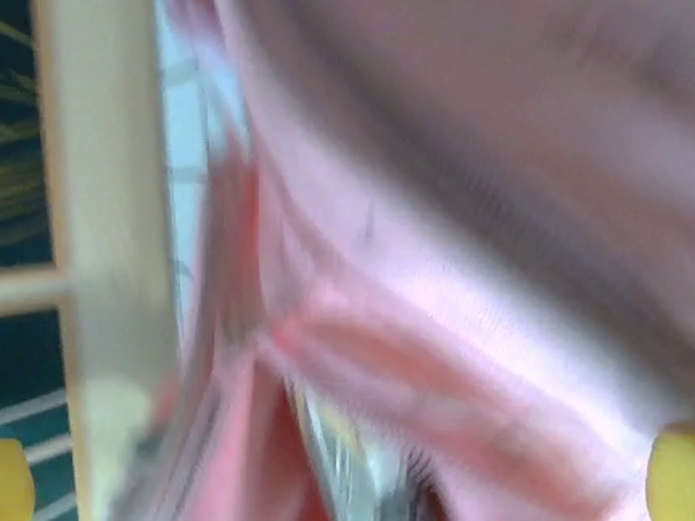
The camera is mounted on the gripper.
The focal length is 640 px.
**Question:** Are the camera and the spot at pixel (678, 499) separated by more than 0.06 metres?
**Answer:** yes

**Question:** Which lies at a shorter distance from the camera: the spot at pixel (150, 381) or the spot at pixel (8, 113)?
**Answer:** spot at pixel (8, 113)

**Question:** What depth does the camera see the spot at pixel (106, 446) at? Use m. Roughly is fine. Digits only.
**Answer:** 0.75

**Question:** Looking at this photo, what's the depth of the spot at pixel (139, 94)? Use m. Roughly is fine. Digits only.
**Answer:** 0.71

